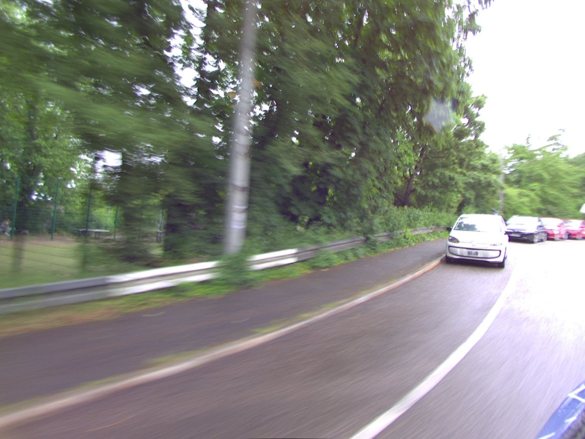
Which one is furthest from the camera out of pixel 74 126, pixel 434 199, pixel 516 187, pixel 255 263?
pixel 516 187

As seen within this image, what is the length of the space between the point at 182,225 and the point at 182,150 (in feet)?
6.45

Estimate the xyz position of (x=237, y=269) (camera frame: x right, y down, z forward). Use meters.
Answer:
(-1.03, 0.89, 6.71)

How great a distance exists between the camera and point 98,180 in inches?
248

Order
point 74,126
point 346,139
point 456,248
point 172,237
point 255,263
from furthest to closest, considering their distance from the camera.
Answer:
point 456,248, point 346,139, point 172,237, point 255,263, point 74,126

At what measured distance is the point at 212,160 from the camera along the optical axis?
8477 mm

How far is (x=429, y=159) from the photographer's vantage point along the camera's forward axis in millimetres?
22392

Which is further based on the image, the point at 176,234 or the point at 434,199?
the point at 434,199

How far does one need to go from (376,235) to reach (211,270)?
23.4 feet

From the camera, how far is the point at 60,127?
5380 millimetres

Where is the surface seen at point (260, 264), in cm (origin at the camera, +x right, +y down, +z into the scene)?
(-65, 88, 732)

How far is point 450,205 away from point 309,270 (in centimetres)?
1916

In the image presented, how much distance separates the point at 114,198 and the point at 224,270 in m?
2.48

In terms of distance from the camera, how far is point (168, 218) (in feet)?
26.6

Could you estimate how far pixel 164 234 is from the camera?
7.86 m

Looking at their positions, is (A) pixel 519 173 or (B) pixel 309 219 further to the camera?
(A) pixel 519 173

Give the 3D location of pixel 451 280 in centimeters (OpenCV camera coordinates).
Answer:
(365, 134, 839)

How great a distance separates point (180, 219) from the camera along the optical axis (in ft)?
27.0

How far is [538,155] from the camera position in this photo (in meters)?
37.9

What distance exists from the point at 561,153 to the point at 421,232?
25.8m

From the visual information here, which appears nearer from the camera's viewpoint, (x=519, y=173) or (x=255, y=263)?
(x=255, y=263)

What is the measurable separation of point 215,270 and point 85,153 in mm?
2774

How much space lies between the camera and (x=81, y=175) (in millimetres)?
7338
